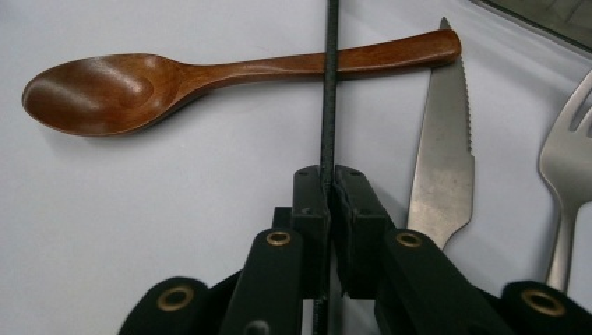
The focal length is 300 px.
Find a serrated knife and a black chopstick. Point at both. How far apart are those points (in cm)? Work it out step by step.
Serrated knife: pixel (447, 140), depth: about 11.5 cm
Black chopstick: pixel (328, 84), depth: about 12.2 cm
Gap in the image plane: about 5.0 cm
Depth gap = 12.2 - 11.5 = 0.7 cm
Distance = sqrt(gap in the image plane^2 + depth gap^2) = sqrt(5.0^2 + 0.7^2) = 5.0 cm
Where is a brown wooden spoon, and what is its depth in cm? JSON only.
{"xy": [140, 84], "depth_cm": 13.1}
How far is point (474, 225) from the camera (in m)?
0.104
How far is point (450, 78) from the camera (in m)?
0.125
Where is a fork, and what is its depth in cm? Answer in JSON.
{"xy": [568, 168], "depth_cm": 10.5}
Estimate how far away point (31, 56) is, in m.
0.162
